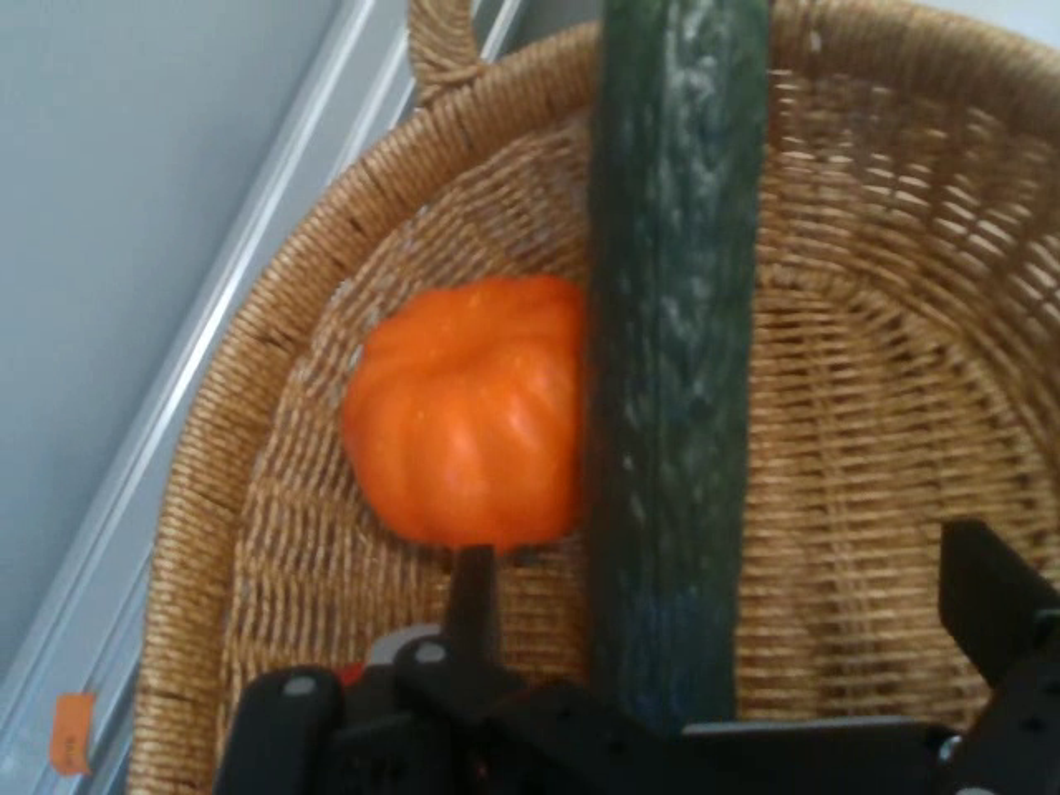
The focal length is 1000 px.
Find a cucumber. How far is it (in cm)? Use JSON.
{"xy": [669, 381], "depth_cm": 21.1}
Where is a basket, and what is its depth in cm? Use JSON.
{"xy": [880, 416], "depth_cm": 26.5}
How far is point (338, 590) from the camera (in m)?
0.281
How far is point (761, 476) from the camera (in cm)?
27.1
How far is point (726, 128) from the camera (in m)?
0.211
